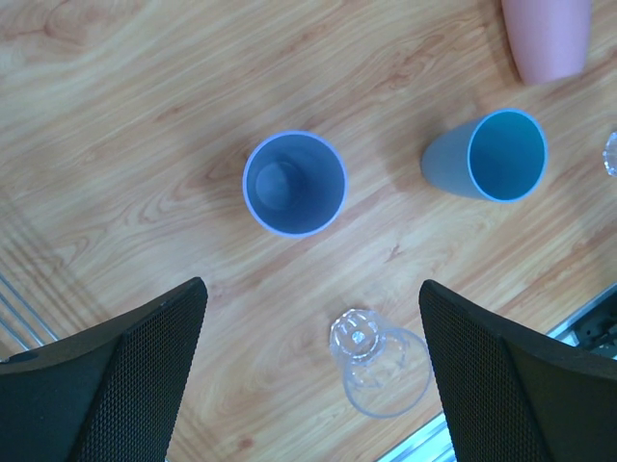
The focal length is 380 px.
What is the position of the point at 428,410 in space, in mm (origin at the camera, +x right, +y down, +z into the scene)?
(136, 212, 448)

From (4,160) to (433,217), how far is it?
0.418m

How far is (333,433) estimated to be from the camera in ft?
1.392

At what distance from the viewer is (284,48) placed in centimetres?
36.5

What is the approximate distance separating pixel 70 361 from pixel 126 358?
0.061 ft

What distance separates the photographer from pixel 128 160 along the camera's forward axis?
0.348 metres

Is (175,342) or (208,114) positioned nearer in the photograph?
(175,342)

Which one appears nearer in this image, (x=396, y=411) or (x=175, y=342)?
(x=175, y=342)

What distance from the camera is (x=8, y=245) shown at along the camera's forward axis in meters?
0.334

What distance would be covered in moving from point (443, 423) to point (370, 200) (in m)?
0.288

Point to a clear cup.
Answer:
(378, 361)

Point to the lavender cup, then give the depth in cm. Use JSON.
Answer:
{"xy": [294, 183], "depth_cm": 37.8}

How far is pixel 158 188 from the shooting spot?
1.167ft

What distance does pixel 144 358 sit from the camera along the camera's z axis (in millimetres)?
95

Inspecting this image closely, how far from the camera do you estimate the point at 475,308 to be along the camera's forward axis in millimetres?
109

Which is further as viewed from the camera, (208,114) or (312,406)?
(312,406)

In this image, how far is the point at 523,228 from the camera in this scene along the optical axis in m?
0.446

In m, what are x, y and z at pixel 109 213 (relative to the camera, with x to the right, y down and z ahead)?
(-0.192, -0.019, 0.349)

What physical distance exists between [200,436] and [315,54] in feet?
1.349
